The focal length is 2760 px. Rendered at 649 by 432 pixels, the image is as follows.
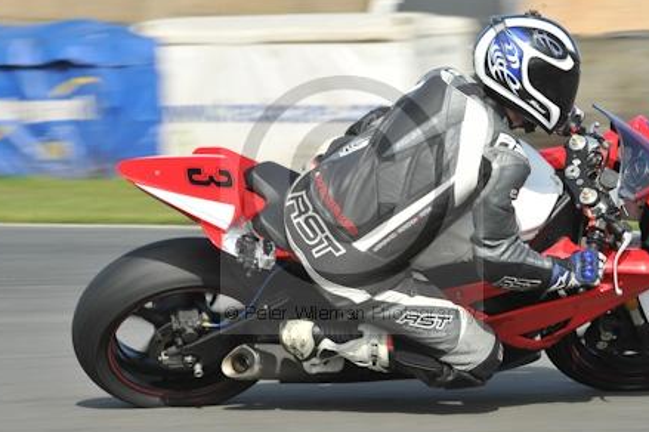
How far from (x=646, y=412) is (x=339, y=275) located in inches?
55.7

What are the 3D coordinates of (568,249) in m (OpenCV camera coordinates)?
(0.94, 0.13, 10.66)

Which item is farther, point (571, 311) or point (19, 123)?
point (19, 123)

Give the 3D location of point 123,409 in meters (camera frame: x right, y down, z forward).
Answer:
(-0.80, 0.77, 11.05)

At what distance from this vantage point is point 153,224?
19.1m

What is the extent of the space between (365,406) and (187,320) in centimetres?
87

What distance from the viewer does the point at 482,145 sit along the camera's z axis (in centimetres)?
1010

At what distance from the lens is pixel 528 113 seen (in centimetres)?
1019

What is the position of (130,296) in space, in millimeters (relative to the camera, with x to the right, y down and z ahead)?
(-726, 302, 10369)

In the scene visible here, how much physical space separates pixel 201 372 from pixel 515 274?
4.62 ft

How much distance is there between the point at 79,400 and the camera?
11.3m

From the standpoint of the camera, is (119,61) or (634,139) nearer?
(634,139)

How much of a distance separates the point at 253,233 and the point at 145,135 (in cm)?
1209

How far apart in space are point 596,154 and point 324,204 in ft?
3.64

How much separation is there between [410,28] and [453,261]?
12.3 m

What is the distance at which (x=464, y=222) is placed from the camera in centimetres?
1039

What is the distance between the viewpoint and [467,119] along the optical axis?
1013 cm

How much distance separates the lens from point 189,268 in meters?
10.5

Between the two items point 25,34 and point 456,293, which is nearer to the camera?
point 456,293

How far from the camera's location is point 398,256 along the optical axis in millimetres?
10444

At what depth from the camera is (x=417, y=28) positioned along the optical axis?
74.6ft
